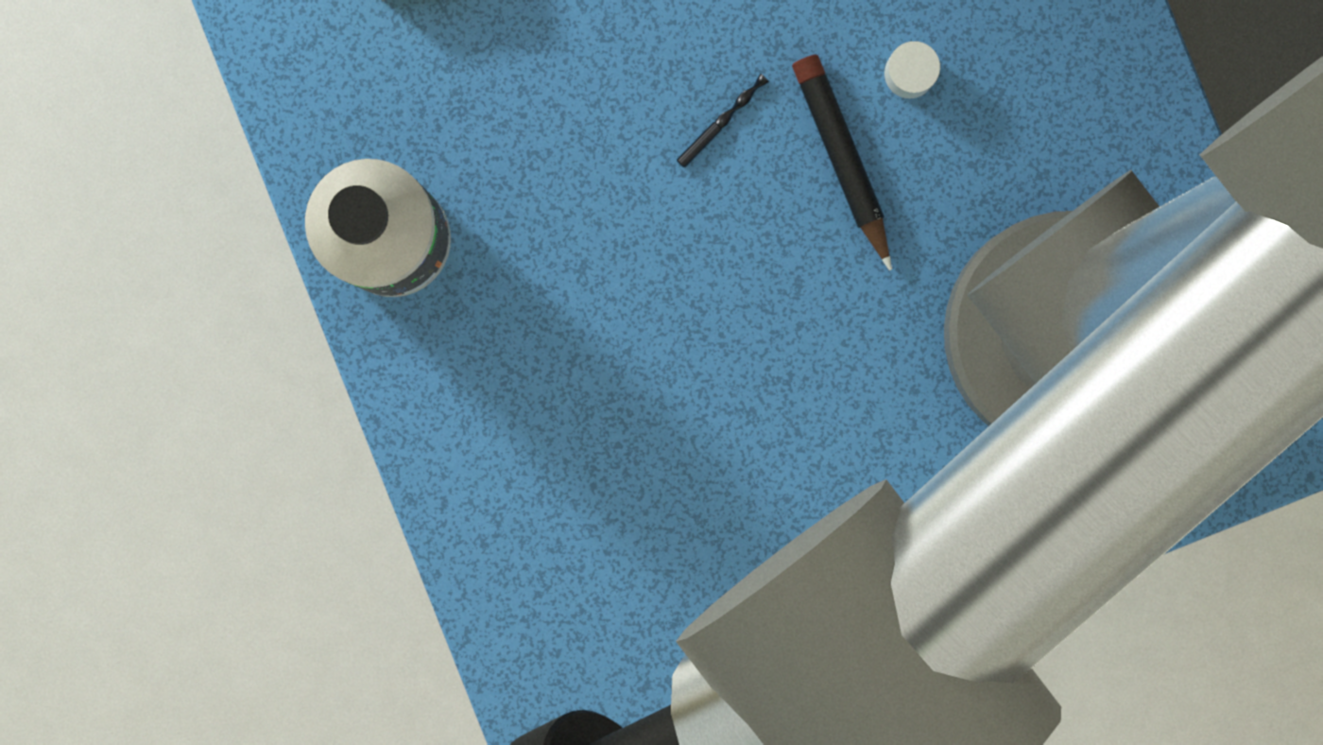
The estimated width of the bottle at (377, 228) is 0.07 meters.
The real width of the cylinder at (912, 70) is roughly 0.03 meters.
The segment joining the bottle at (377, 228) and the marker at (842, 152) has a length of 0.30 meters.
